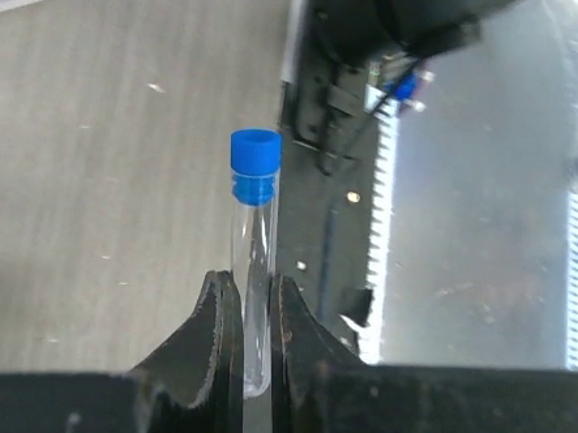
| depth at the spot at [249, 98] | 367 mm |
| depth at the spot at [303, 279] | 383 mm |
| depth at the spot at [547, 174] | 640 mm |
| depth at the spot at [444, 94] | 519 mm |
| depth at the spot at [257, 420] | 347 mm |
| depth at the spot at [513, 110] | 601 mm |
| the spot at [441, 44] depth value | 325 mm |
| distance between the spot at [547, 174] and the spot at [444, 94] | 214 mm |
